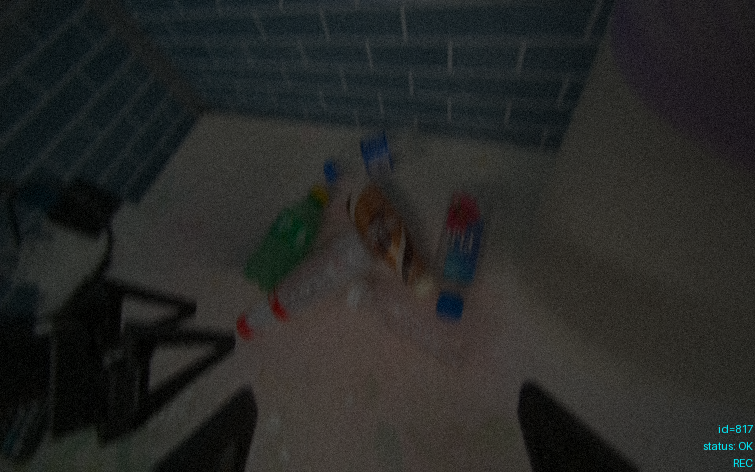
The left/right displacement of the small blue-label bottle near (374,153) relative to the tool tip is 10 mm to the left.
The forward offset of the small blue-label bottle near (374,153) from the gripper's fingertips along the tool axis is 362 mm.
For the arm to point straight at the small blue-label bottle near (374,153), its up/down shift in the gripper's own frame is 25 mm up.
